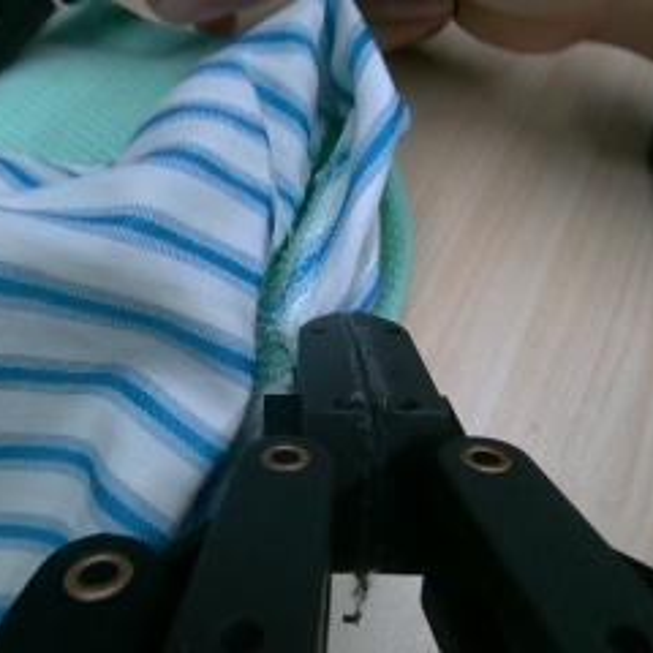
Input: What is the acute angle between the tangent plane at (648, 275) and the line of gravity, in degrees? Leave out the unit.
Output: 90
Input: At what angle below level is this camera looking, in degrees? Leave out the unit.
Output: 59
